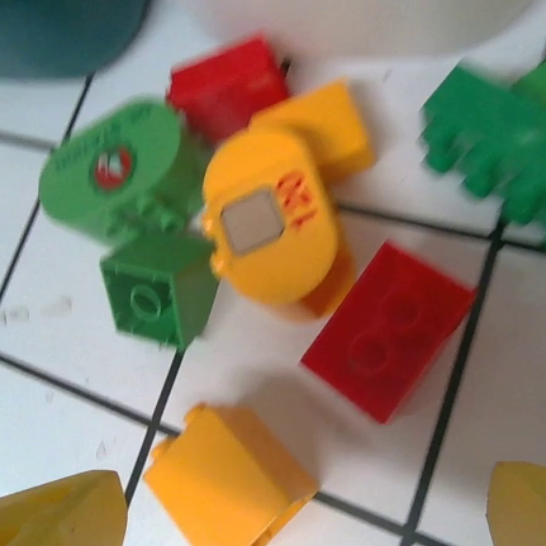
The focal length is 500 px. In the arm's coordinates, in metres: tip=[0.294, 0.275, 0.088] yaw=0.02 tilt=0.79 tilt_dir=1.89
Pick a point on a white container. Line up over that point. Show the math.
White container: at (308, 28)
Spot straight below the gripper: (371, 476)
Gap right in the image ≈ -0.007 m
Gap up in the image ≈ 0.152 m
Image right, in the arm's axes = (cos(yaw), sin(yaw)) = (cos(0.02), sin(0.02)) = (1.000, 0.020)
Image up, in the arm's axes = (-sin(yaw), cos(yaw)) = (-0.020, 1.000)
Move = gap right * image right + gap up * image up = -0.007 * (1.000, 0.020) + 0.152 * (-0.020, 1.000) = (-0.010, 0.152) m
Goal = tip + move = (0.294, 0.275) + (-0.010, 0.152) = (0.284, 0.427) m
Distance to move = sqrt((-0.010)^2 + 0.152^2) = 0.152 m
Lined up before moving (within 0.02 m)? 0.152 >= 0.02, so no
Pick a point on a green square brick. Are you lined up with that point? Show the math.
Green square brick: at (161, 284)
Spot straight below the gripper: (371, 476)
Gap right in the image ≈ -0.068 m
Gap up in the image ≈ 0.066 m
Image right, in the arm's axes = (cos(yaw), sin(yaw)) = (cos(0.02), sin(0.02)) = (1.000, 0.020)
Image up, in the arm's axes = (-sin(yaw), cos(yaw)) = (-0.020, 1.000)
Move = gap right * image right + gap up * image up = -0.068 * (1.000, 0.020) + 0.066 * (-0.020, 1.000) = (-0.069, 0.065) m
Goal = tip + move = (0.294, 0.275) + (-0.069, 0.065) = (0.225, 0.340) m
Distance to move = sqrt((-0.069)^2 + 0.065^2) = 0.095 m
Lined up (within 0.02 m)? 0.095 >= 0.02, so no
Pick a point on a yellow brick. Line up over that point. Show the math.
Yellow brick: at (229, 484)
Spot straight below the gripper: (371, 476)
Gap right in the image ≈ -0.036 m
Gap up in the image ≈ -0.001 m
Image right, in the arm's axes = (cos(yaw), sin(yaw)) = (cos(0.02), sin(0.02)) = (1.000, 0.020)
Image up, in the arm's axes = (-sin(yaw), cos(yaw)) = (-0.020, 1.000)
Move = gap right * image right + gap up * image up = -0.036 * (1.000, 0.020) + (-0.001) * (-0.020, 1.000) = (-0.036, -0.002) m
Goal = tip + move = (0.294, 0.275) + (-0.036, -0.002) = (0.258, 0.273) m
Distance to move = sqrt((-0.036)^2 + (-0.002)^2) = 0.036 m
Lined up before moving (within 0.02 m)? 0.036 >= 0.02, so no
